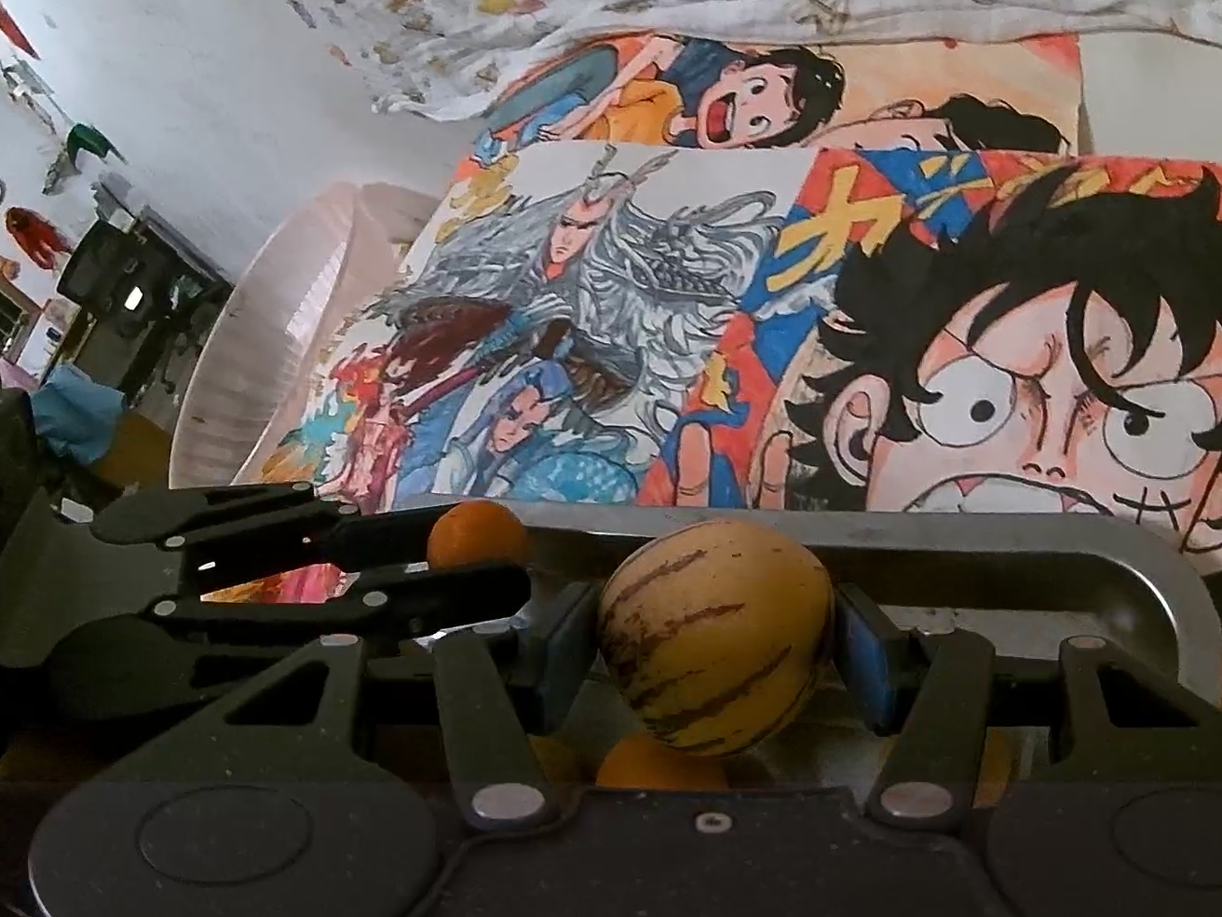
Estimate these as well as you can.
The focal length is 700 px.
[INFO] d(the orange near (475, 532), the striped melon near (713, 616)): 11.3cm
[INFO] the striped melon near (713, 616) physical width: 4.5cm
